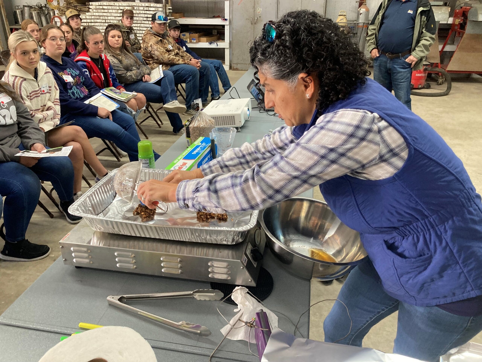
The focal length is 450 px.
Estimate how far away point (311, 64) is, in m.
0.971
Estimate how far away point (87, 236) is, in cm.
122.5
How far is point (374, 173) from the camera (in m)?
0.969
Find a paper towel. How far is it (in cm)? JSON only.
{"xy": [245, 315], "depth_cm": 108.7}
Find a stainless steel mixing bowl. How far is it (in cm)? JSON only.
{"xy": [310, 238], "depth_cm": 139.7}
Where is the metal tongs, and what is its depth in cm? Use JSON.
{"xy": [162, 296], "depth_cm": 114.8}
